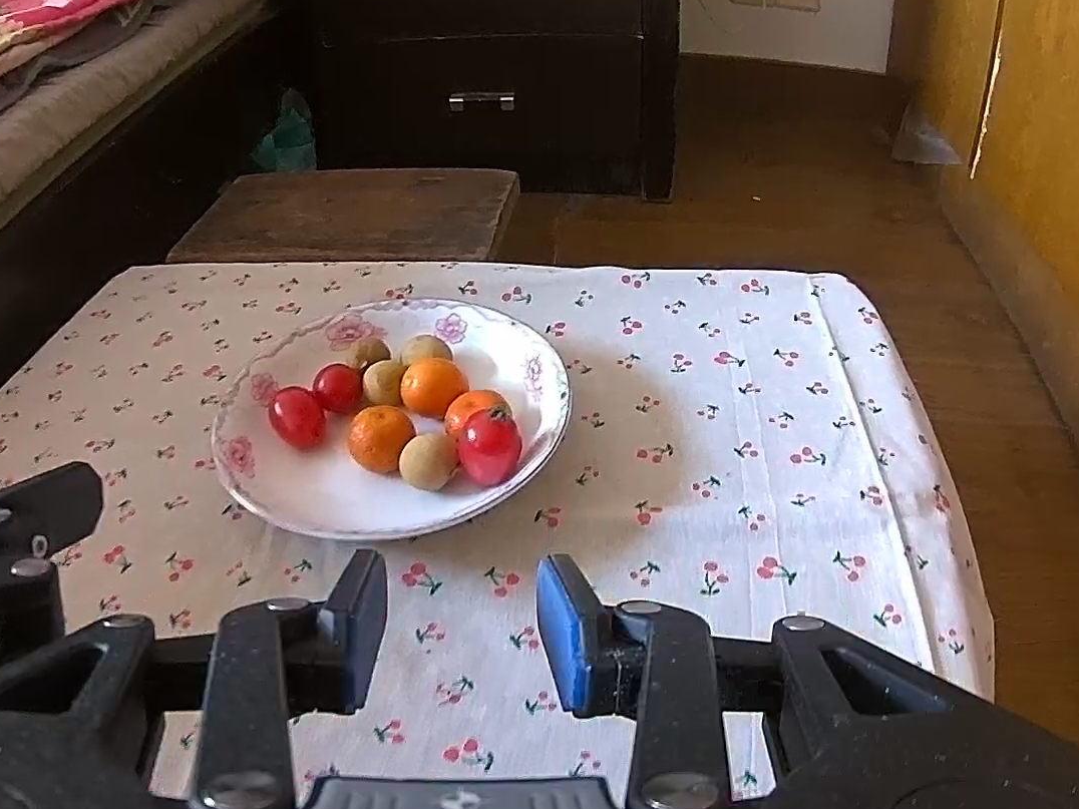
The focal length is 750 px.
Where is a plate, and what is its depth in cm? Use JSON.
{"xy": [321, 494], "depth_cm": 37.0}
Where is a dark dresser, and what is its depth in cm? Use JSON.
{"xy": [499, 19], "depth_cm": 92.3}
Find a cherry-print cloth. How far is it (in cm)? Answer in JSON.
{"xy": [750, 467], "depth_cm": 35.6}
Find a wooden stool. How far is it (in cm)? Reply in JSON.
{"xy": [293, 214], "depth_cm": 61.9}
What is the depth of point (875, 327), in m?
0.424
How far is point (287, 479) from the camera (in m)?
0.375
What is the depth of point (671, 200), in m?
1.075
